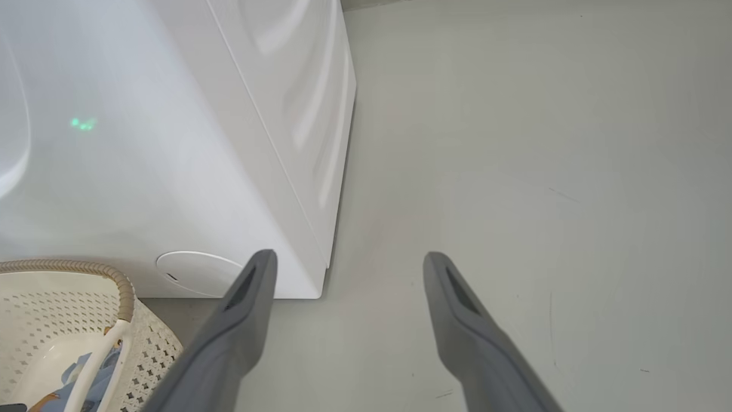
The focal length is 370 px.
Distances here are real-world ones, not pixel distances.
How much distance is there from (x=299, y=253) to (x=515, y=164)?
0.316 metres

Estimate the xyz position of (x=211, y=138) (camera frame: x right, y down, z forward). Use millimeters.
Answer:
(-94, -41, 220)

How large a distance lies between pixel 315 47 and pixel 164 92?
0.256 m

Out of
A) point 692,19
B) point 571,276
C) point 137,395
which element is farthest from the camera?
point 692,19

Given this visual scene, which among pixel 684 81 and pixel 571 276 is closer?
pixel 571 276

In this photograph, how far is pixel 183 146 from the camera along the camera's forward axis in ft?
0.742

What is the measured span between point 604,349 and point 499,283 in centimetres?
10.4

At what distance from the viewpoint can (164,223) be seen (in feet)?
0.979

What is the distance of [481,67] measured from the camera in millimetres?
644

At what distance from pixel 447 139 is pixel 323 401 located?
0.378 m

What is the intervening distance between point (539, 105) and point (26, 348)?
761mm

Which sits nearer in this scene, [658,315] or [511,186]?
[658,315]

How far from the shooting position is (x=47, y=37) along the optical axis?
0.557 feet

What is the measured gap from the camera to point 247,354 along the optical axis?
77 millimetres

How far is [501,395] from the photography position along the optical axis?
6.7 centimetres

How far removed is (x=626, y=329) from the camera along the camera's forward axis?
35.4 cm

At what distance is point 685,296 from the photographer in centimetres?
36.3

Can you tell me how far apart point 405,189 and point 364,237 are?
0.297 ft

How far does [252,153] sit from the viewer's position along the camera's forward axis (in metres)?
0.256

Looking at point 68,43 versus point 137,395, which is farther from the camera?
point 137,395

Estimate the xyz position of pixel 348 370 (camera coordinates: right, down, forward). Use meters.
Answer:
(-0.018, 0.163, 0.372)

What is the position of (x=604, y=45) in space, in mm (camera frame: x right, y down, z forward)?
(387, -261, 622)

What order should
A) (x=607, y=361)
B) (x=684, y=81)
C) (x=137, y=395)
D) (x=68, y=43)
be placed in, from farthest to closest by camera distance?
(x=684, y=81) > (x=607, y=361) > (x=137, y=395) > (x=68, y=43)
